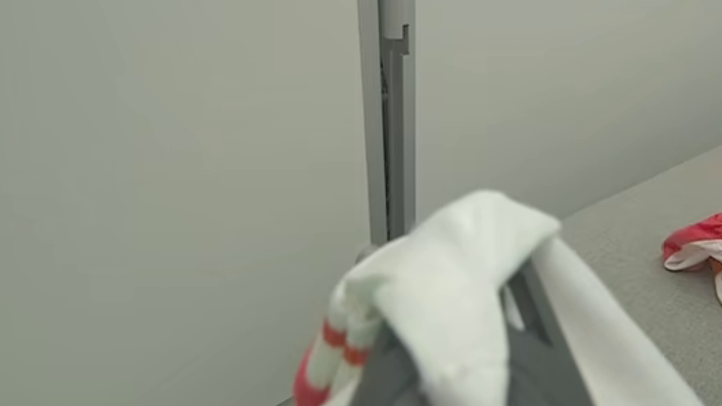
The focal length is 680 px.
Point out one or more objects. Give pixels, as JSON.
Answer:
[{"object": "held garment", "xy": [447, 273]}]

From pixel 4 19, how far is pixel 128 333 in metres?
0.302

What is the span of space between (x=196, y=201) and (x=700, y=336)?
18.39 inches

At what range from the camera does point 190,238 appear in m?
0.689

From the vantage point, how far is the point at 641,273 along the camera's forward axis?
53.6 centimetres

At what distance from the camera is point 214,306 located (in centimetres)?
73.3

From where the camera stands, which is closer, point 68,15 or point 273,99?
point 68,15

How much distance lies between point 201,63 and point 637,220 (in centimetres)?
42.9

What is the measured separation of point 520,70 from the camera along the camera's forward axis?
877mm

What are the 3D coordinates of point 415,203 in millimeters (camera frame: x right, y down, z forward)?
(71, 0, 860)

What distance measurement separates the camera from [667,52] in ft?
3.521

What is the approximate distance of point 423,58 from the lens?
30.70 inches

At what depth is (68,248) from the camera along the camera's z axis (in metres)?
0.624

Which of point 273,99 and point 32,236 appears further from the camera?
point 273,99

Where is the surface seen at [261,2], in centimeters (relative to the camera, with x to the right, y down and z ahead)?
(-8.9, -18.6, 64.4)

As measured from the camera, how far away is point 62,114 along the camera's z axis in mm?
582

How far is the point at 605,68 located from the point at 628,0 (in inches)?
4.15

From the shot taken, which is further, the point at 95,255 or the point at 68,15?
the point at 95,255
